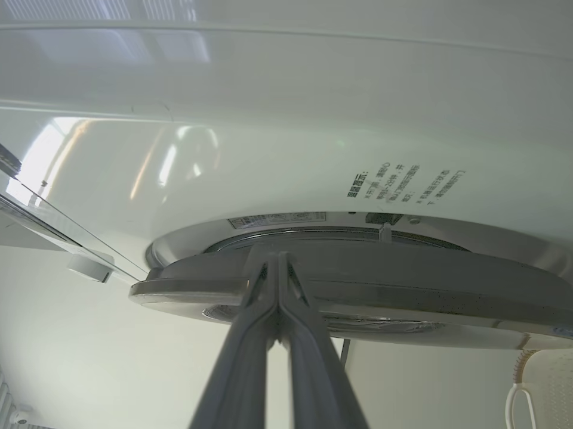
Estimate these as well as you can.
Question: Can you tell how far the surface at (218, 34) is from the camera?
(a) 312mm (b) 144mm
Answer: b

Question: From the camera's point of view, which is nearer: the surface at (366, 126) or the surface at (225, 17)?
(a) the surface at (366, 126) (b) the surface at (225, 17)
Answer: a

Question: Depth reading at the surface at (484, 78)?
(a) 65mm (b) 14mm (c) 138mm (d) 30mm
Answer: c

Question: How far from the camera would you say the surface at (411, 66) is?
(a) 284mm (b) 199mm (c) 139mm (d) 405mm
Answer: c

